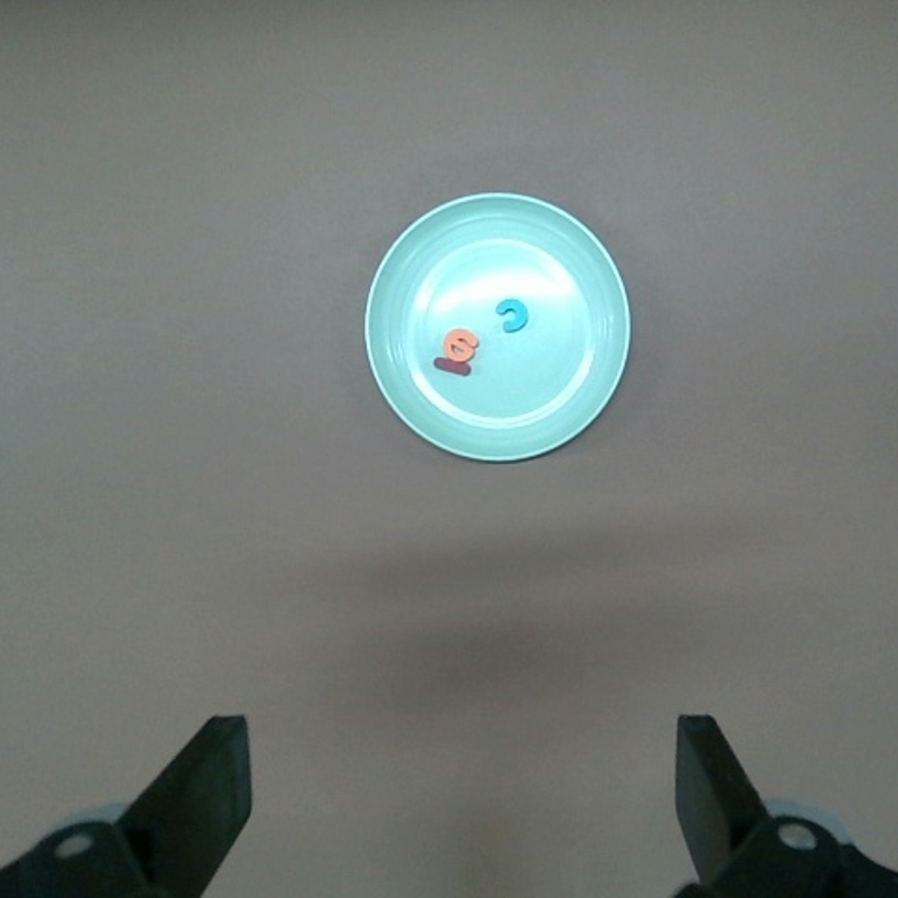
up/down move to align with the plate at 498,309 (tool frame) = Up: 14.0 cm.
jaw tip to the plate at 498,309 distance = 43.0 cm.
